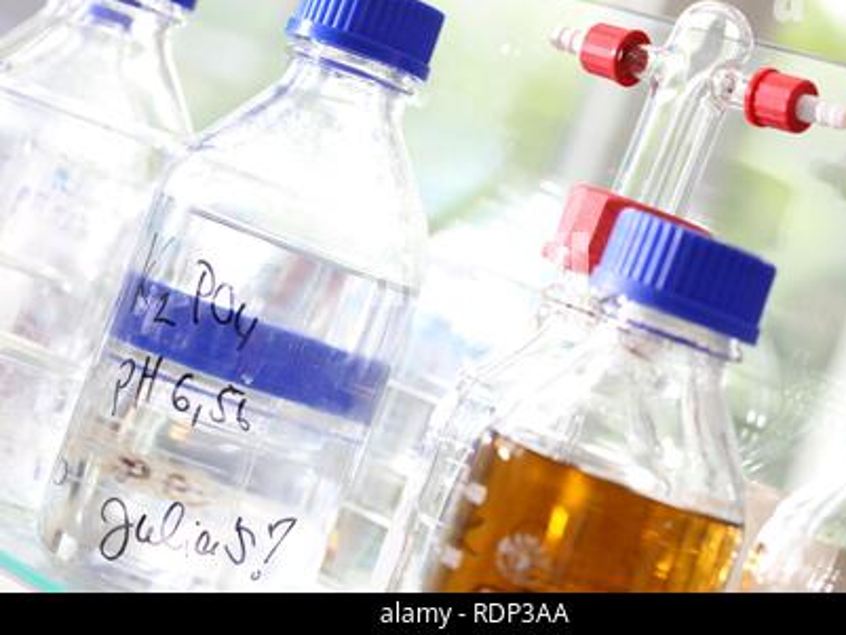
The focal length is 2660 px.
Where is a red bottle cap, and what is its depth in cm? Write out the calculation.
Position in the image: (593, 226)
Edges: (545, 245), (686, 220)
Span in pixels = sqrt((686 - 545)^2 + (245 - 220)^2) = 143 px
Real span ≈ 5.0 cm
Depth = focal length * real span / span in pixels = 2660 * 5.0 / 143 = 93.0 cm
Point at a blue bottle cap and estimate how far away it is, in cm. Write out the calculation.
Position in the image: (684, 275)
Edges: (608, 245), (764, 304)
Span in pixels = sqrt((764 - 608)^2 + (304 - 245)^2) = 167 px
Real span ≈ 5.1 cm
Depth = focal length * real span / span in pixels = 2660 * 5.1 / 167 = 81.2 cm
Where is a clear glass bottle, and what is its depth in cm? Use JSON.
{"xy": [258, 319], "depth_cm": 92.4}
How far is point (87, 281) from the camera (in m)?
1.079
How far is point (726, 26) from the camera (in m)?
1.041
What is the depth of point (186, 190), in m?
0.969
